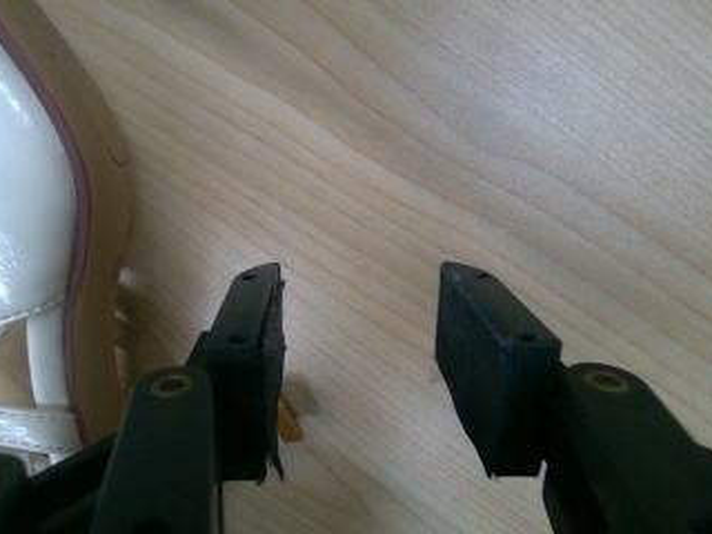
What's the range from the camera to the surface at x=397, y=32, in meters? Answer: 0.155 m
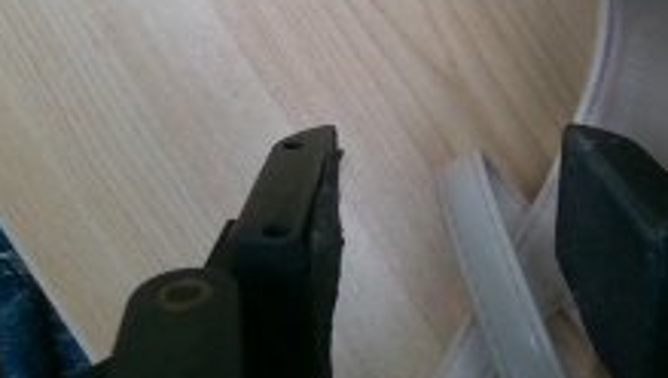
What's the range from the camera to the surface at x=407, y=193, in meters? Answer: 0.156 m
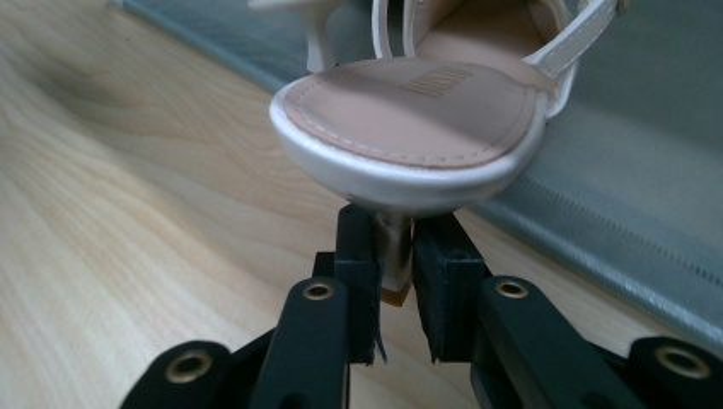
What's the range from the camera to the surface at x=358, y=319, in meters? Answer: 0.073 m
